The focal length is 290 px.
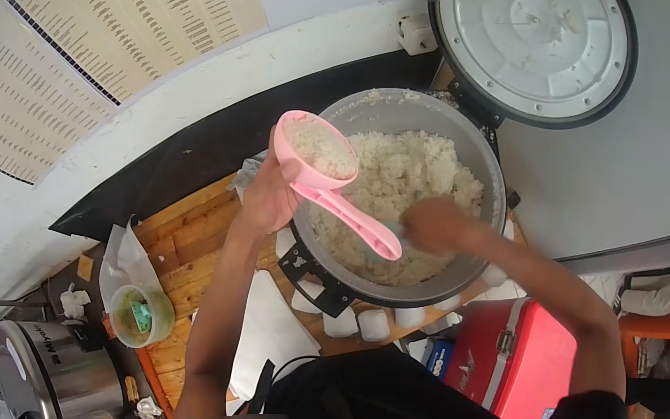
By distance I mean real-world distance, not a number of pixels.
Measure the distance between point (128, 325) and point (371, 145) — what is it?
2.736 feet

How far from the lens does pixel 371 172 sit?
0.598 m

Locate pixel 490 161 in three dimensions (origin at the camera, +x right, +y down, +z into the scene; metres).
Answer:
(0.271, -0.087, 0.446)

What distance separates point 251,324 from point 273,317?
58mm

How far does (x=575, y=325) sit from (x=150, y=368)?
1018mm

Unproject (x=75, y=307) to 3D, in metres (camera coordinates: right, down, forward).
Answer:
(-0.855, 0.307, 0.612)

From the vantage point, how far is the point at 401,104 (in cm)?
48.6

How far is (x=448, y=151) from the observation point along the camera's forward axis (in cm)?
51.6

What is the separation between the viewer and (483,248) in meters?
0.336

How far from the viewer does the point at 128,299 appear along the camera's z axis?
2.067ft

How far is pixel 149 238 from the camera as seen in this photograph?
740mm

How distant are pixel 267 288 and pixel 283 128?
50.6 centimetres

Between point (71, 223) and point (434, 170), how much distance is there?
93.0 cm

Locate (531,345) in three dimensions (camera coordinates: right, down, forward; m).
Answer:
(0.393, 0.262, 0.426)

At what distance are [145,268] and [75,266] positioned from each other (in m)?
0.362

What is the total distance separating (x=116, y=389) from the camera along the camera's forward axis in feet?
1.739

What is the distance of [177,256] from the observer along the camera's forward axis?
719 mm

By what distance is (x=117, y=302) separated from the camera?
1.936ft
